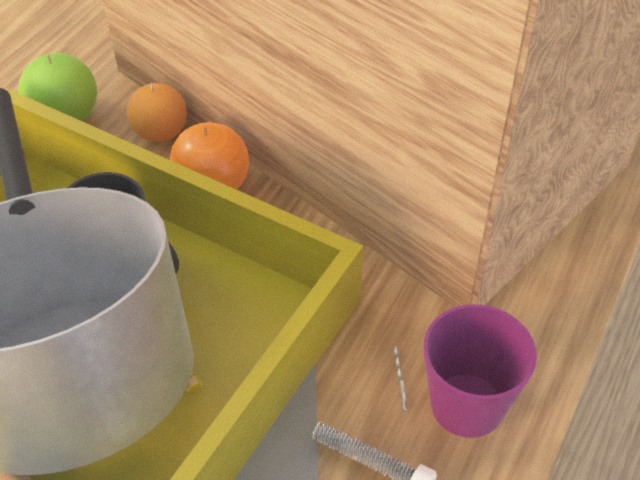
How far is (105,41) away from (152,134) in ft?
0.66

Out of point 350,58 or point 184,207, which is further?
point 184,207

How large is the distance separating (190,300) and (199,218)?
0.08 m

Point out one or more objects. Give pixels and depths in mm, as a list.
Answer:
- bolt (369, 455): 720 mm

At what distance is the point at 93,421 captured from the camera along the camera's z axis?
0.64 metres

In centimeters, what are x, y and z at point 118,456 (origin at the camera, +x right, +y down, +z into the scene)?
(-15.9, 17.1, 74.0)

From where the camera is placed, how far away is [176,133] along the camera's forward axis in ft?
3.14

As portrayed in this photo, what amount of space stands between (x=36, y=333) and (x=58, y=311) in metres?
0.03

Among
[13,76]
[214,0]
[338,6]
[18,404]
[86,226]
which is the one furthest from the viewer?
[13,76]

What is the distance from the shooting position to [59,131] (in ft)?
2.93

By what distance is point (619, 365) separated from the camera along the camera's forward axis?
6.249 feet

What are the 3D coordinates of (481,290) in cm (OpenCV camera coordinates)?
(13.9, 4.4, 80.7)

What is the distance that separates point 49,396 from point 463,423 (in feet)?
1.03

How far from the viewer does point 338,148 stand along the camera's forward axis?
82.2cm

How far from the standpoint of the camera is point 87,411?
633 millimetres

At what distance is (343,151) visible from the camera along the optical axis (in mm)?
819

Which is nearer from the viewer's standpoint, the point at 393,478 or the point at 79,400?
the point at 79,400

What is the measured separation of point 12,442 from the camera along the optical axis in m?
0.64
